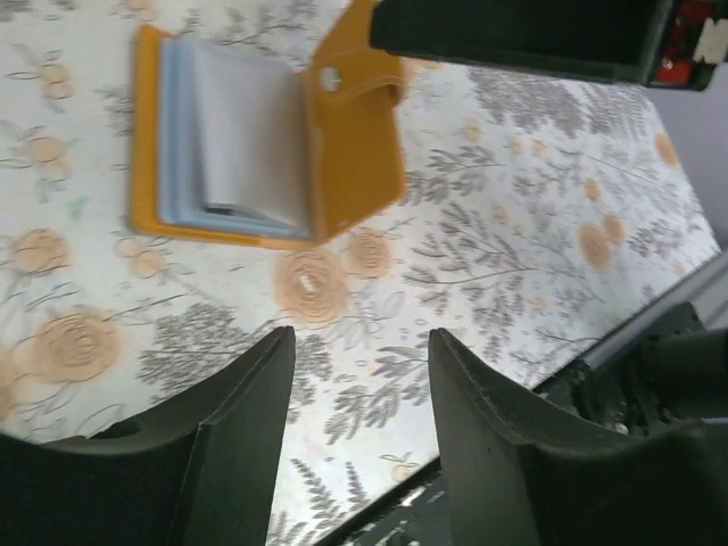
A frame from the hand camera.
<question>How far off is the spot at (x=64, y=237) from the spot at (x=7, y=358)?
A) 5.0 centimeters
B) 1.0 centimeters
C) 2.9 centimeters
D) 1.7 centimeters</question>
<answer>A) 5.0 centimeters</answer>
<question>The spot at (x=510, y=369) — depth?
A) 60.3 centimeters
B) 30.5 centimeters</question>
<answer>B) 30.5 centimeters</answer>
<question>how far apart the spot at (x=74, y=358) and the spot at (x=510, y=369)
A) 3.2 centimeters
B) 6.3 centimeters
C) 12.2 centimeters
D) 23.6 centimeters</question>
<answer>D) 23.6 centimeters</answer>
